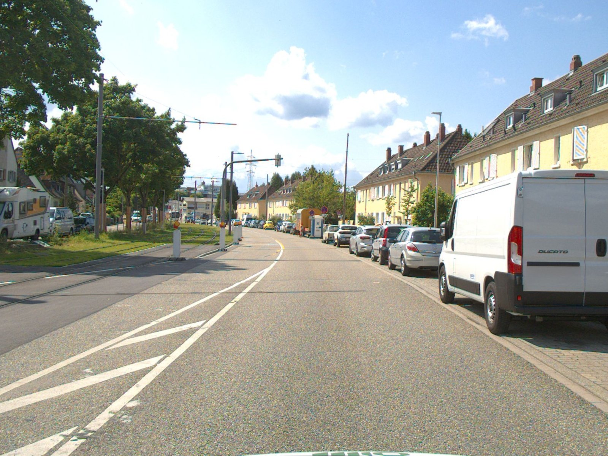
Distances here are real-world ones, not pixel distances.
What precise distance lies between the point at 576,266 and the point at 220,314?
546 centimetres

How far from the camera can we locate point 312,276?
17.6m

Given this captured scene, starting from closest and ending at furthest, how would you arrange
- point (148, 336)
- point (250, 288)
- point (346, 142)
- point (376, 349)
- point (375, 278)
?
point (376, 349) < point (148, 336) < point (250, 288) < point (375, 278) < point (346, 142)

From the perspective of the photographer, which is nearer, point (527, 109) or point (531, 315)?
point (531, 315)

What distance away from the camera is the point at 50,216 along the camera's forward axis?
119ft

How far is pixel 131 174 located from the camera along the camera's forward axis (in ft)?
188

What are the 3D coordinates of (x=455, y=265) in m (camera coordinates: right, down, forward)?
(2.81, 0.65, 11.24)

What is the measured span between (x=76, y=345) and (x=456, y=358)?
4.49m

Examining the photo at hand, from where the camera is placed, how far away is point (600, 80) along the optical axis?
26.7 meters

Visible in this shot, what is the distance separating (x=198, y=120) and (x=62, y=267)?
21.4m

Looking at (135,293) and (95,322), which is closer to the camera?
(95,322)

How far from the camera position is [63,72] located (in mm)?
25198

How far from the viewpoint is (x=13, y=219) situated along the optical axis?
31.3m

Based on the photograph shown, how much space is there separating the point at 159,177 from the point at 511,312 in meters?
64.5

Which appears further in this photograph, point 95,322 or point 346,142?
point 346,142

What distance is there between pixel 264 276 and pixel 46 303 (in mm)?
6955

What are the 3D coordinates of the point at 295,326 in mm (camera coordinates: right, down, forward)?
(-122, 1369, 8931)

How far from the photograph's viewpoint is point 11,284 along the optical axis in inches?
568

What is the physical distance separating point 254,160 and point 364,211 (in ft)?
128

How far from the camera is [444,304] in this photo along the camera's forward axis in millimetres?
11427

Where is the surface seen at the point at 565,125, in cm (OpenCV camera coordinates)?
(1192, -446, 2749)

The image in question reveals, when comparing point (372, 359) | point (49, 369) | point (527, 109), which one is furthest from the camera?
point (527, 109)

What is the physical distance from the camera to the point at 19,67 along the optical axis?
23146 mm
